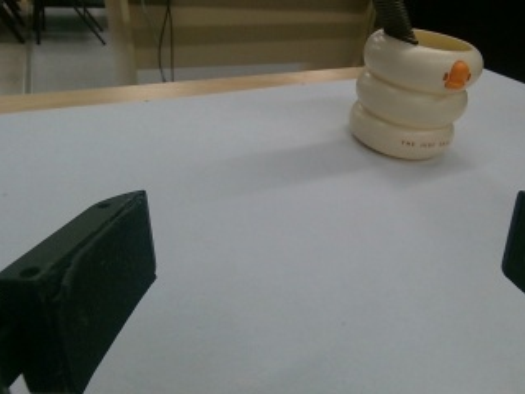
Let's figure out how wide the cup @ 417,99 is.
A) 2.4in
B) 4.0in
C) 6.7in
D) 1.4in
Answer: B) 4.0in
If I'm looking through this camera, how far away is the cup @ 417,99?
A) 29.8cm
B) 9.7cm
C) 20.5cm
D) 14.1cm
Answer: A) 29.8cm
